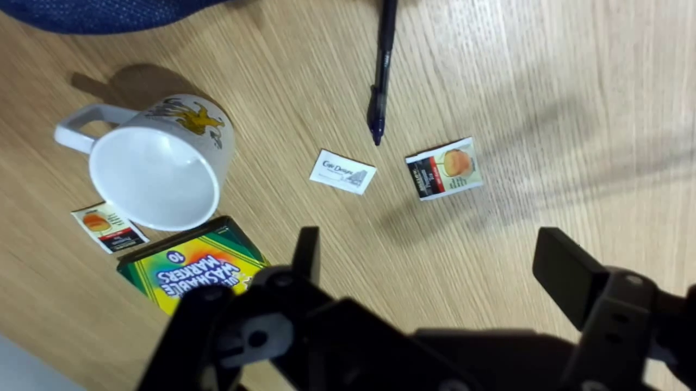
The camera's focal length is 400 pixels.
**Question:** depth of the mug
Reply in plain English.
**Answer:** From the lens, the mug is about 35.7 cm away.

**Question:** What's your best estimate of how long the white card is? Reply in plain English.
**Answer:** The maximum extent of the white card is roughly 5.8 cm.

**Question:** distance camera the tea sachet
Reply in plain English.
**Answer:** The distance from the camera to the tea sachet is 39.2 cm.

